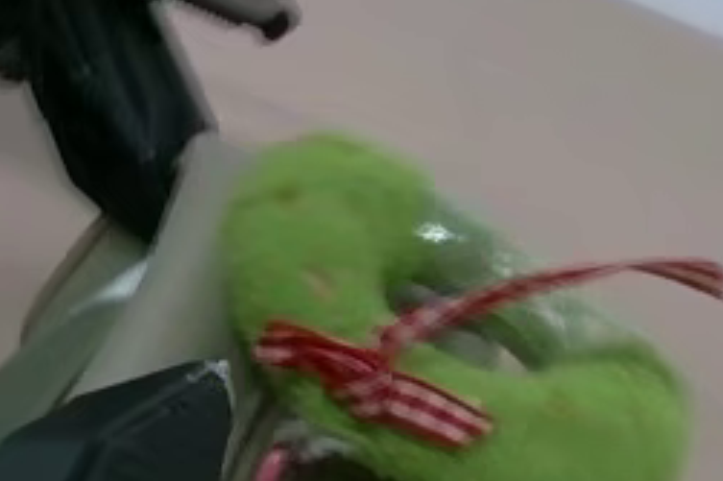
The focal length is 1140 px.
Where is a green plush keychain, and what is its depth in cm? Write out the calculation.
Location: (568, 444)
Opposite edges: (224, 264), (687, 425)
Size in pixels = √((687 − 224)² + (425 − 264)²) = 490 px
Physical size ≈ 7.8 cm
Depth = focal length × physical size ÷ size in pixels = 1140 × 7.8 ÷ 490 = 18.1 cm
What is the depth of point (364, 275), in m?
0.178
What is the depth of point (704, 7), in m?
0.900
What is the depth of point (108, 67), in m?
0.253
